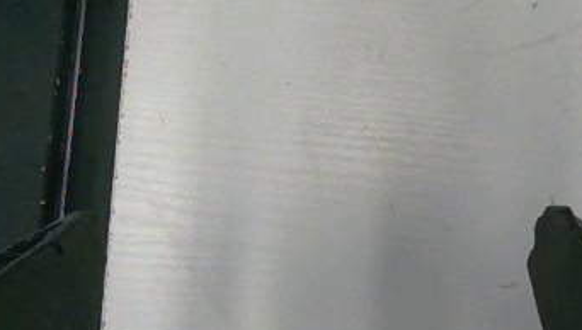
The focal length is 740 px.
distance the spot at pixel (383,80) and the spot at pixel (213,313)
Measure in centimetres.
12.1 cm
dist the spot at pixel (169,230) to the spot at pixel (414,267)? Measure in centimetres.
10.4 cm
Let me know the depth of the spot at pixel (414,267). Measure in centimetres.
30.3 cm
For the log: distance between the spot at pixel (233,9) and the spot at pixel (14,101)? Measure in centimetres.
10.5 cm
